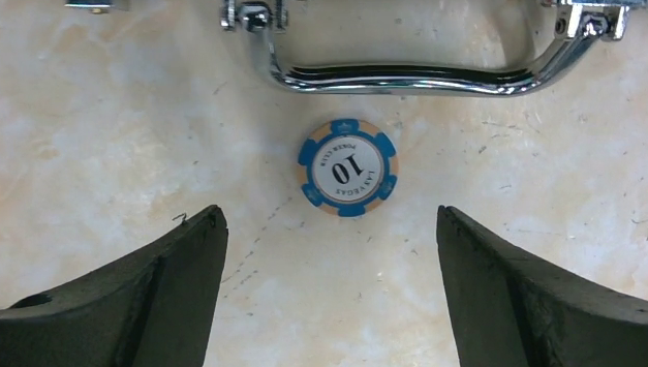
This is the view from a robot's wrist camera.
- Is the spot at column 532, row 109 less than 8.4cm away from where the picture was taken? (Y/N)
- N.
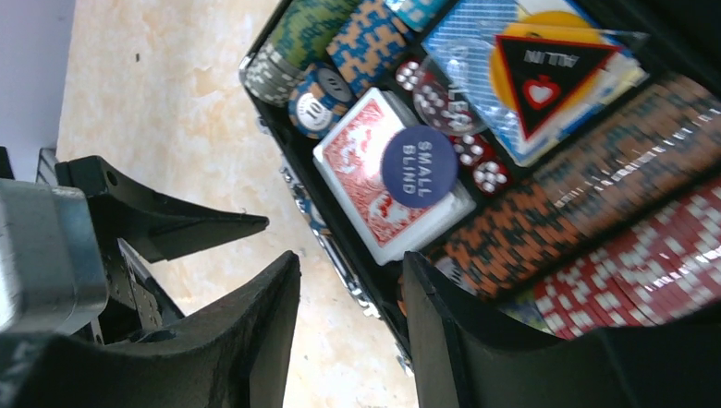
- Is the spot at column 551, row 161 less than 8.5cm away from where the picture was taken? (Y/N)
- N.
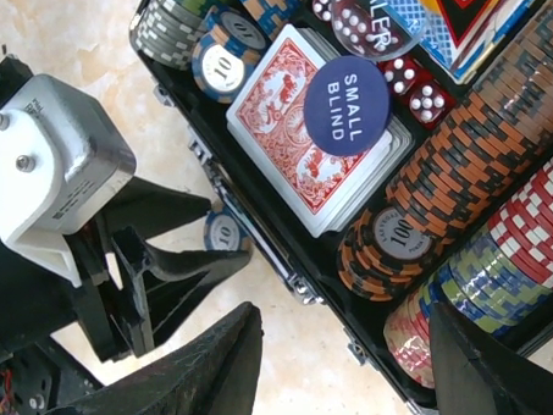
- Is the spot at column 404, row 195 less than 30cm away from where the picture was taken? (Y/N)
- Y.
